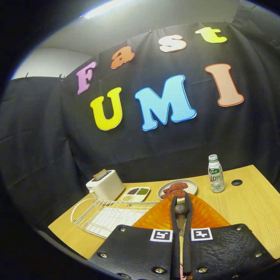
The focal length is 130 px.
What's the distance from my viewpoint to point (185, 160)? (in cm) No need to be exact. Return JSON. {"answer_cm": 68}
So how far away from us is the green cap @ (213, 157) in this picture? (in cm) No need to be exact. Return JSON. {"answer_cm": 42}
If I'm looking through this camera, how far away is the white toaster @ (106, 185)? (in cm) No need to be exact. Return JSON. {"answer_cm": 65}
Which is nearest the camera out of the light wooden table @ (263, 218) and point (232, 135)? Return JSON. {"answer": "light wooden table @ (263, 218)"}
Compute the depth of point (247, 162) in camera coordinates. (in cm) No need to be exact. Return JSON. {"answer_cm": 52}
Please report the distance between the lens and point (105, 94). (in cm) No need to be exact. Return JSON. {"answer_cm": 87}
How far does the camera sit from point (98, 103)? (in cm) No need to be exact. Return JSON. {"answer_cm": 89}
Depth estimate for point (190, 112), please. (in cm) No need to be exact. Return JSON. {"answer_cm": 62}
